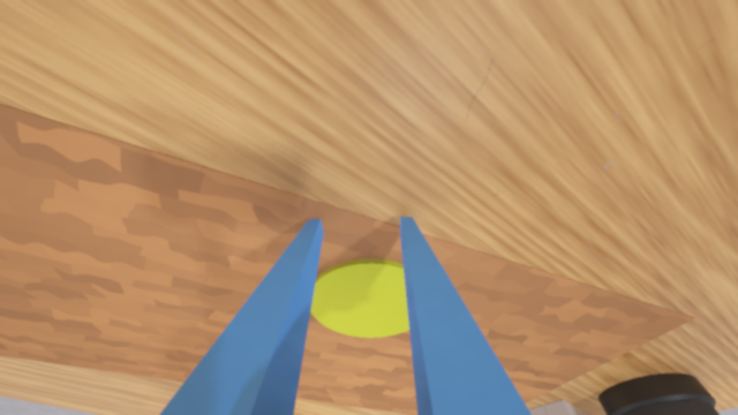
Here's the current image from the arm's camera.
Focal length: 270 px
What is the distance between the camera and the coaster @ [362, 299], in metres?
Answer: 0.184 meters
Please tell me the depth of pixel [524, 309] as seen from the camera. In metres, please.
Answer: 0.197 meters
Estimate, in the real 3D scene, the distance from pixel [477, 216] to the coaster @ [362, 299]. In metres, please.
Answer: 0.093 meters
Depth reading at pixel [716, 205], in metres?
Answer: 0.142 meters
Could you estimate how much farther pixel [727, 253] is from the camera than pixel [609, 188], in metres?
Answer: 0.027 meters
